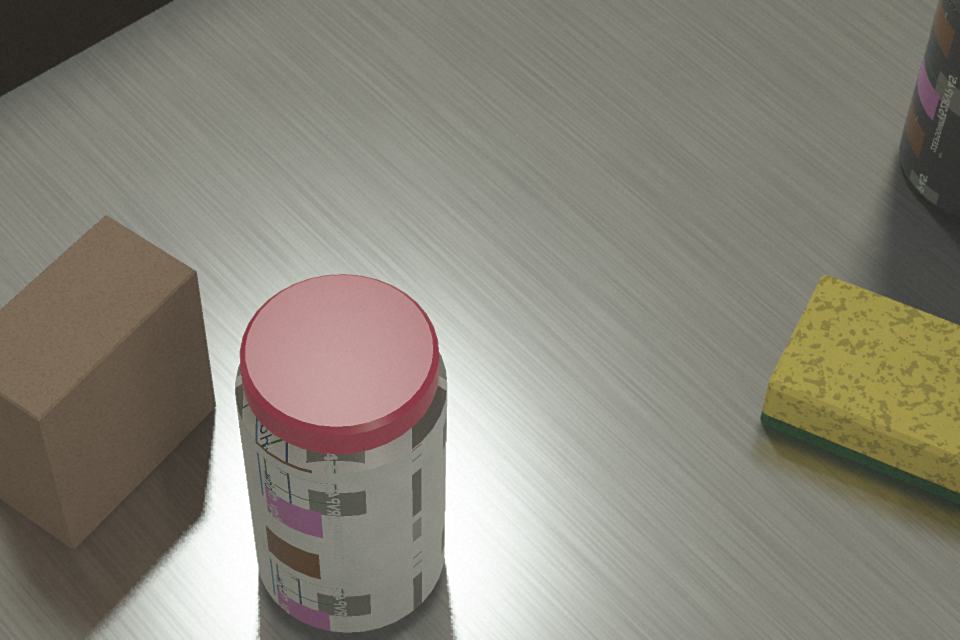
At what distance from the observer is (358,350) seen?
668 mm

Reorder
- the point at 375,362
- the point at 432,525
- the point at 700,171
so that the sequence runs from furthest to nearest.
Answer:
1. the point at 700,171
2. the point at 432,525
3. the point at 375,362

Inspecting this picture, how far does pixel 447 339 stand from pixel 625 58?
18.1cm

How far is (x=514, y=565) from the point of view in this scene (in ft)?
2.541

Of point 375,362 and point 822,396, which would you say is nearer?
point 375,362

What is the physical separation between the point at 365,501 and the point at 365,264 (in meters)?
0.201

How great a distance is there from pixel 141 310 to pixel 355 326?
0.100m

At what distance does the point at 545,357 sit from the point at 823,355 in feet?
0.371

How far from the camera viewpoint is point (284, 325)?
673 millimetres

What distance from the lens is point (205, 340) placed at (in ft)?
2.553

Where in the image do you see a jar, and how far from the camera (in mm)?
(344, 450), 657 mm

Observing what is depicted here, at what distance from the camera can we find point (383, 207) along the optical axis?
880mm

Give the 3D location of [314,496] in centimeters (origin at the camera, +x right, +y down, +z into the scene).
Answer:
(-5.5, 5.9, 67.6)

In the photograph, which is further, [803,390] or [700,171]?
[700,171]

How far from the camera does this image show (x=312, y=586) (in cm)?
72.6

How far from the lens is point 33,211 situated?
87.4 cm

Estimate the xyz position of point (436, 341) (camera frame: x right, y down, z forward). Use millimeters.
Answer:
(-14, 7, 672)

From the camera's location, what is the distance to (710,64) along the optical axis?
93.6 cm
